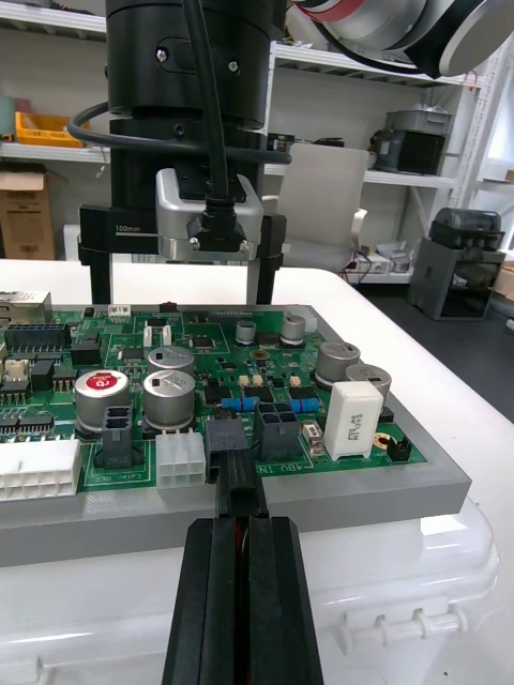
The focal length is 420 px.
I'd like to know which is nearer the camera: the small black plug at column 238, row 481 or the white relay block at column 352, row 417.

That's the small black plug.

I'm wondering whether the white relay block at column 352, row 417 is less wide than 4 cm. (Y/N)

Y

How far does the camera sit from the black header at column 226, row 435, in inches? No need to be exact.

It's about 5 in away.

